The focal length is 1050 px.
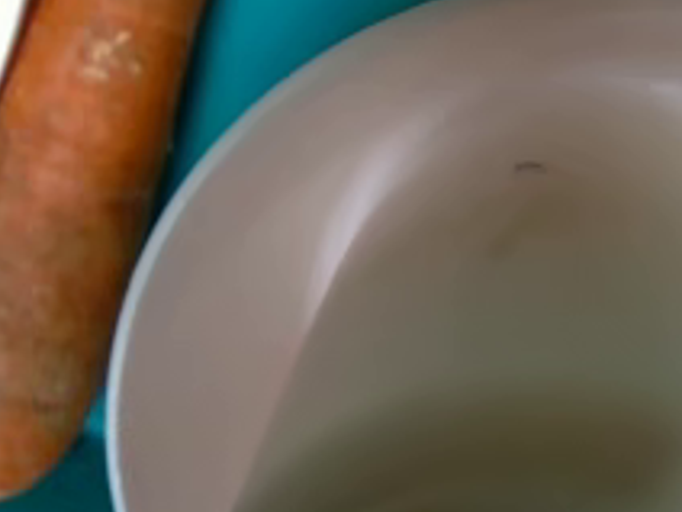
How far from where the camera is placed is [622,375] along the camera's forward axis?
0.267 feet

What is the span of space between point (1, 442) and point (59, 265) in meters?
0.03

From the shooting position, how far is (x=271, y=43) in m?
0.16

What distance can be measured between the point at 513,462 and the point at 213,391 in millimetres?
67

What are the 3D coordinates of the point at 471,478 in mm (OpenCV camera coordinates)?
(10, 16, 77)

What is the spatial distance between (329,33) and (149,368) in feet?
0.19

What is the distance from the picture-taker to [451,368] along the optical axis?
84mm

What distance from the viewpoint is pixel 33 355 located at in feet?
0.52

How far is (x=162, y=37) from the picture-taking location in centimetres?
14.9

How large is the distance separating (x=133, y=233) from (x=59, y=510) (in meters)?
0.05

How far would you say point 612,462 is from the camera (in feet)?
0.25

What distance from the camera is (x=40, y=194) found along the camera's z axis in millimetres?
154

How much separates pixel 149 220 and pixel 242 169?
38mm

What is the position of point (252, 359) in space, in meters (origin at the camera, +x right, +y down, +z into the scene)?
(-0.011, 0.013, 0.140)

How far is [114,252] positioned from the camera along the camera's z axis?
6.24 inches

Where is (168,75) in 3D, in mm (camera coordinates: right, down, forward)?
(-23, -25, 152)

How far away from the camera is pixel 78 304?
159 millimetres
